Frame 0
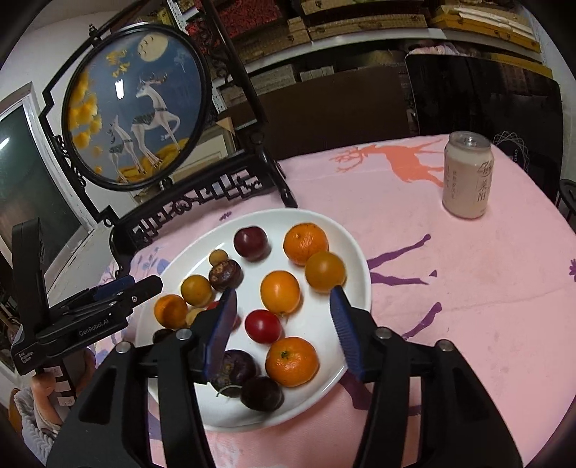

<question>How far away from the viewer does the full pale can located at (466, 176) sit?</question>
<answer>0.169 m.</answer>
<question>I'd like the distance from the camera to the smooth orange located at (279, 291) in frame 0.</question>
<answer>0.184 m.</answer>
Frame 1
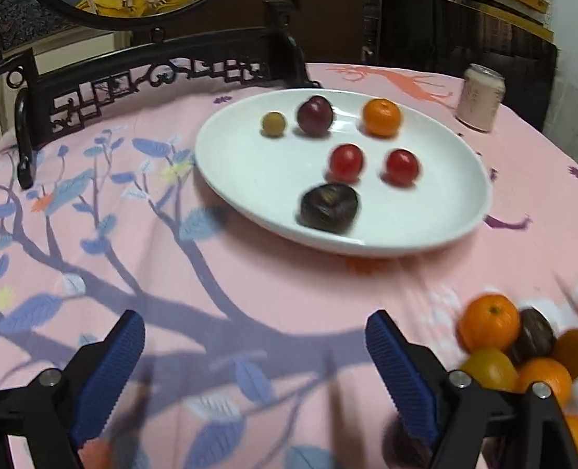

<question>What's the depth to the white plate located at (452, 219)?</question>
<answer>0.229 m.</answer>
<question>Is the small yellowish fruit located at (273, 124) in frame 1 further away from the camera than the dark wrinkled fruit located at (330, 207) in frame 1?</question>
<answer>Yes.</answer>
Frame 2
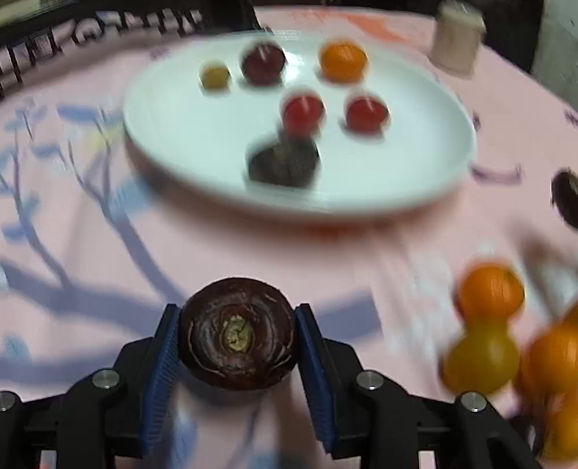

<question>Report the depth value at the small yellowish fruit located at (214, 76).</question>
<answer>0.272 m.</answer>
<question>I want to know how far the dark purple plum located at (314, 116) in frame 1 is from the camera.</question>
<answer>0.300 m.</answer>
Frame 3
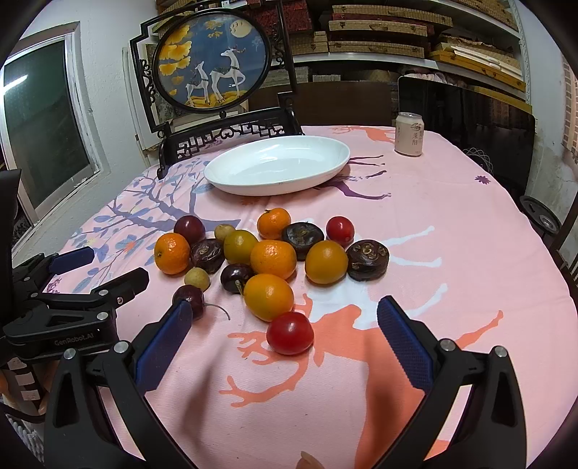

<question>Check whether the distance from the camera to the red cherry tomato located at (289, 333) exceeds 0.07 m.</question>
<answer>Yes.</answer>
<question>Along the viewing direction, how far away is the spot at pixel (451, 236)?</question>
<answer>0.205 m.</answer>
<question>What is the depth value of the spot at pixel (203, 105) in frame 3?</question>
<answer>0.472 m.</answer>
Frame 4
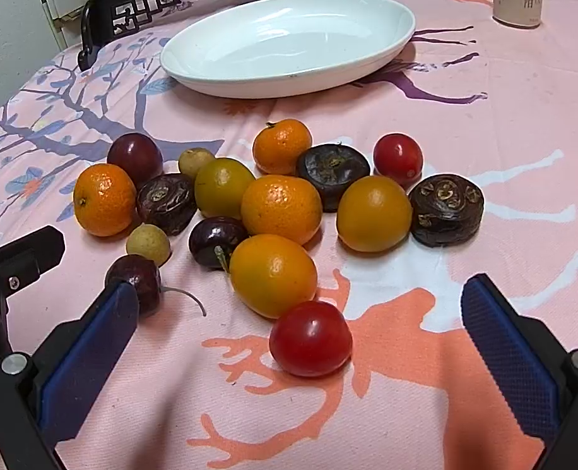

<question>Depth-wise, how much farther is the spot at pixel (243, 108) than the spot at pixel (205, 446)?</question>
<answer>0.167 m.</answer>
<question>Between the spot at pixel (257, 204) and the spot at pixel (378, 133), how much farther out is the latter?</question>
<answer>0.072 m.</answer>
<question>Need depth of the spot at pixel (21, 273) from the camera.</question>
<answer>0.126 m.</answer>
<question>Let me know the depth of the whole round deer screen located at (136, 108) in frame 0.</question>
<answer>0.260 m.</answer>
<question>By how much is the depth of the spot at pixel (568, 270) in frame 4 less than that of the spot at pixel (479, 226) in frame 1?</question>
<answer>0.087 m.</answer>
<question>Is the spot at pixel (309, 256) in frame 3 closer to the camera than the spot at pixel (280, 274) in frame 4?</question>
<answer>No.</answer>
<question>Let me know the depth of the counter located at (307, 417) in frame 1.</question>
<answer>0.138 m.</answer>
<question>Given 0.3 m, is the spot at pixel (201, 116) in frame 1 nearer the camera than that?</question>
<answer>No.</answer>
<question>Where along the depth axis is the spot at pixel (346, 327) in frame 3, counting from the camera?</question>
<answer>0.156 m.</answer>
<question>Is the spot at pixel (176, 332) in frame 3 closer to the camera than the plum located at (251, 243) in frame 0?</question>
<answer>Yes.</answer>
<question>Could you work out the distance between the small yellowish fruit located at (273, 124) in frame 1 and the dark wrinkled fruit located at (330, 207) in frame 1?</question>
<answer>0.138 m.</answer>
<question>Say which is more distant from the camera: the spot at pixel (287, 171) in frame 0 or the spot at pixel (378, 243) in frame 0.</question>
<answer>The spot at pixel (287, 171) in frame 0.</answer>
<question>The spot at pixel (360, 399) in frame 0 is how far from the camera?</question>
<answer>0.122 m.</answer>
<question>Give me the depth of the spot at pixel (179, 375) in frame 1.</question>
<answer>0.146 m.</answer>
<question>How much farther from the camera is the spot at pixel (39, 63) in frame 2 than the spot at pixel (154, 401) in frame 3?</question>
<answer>0.166 m.</answer>
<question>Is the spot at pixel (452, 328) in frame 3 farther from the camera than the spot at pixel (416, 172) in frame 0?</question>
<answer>No.</answer>
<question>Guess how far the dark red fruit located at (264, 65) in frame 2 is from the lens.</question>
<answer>0.277 m.</answer>
